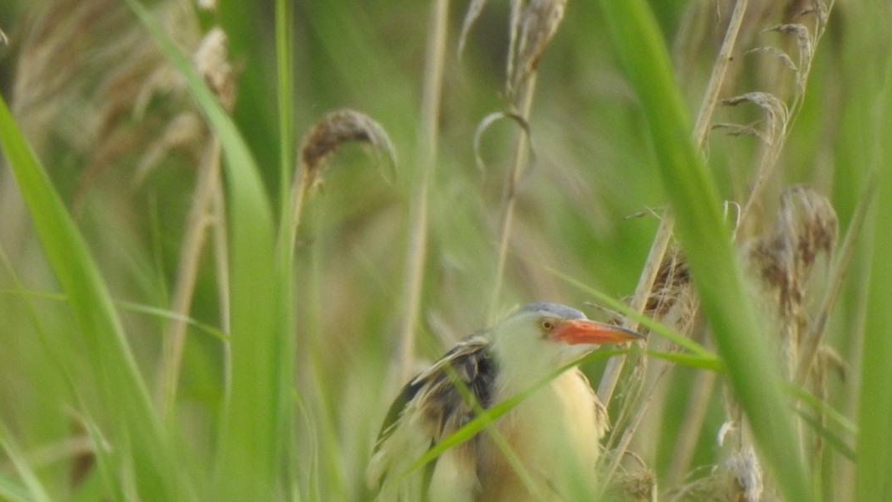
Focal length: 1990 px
closer: the little bittern or the feathery reed plume at pixel (792, 258): the feathery reed plume
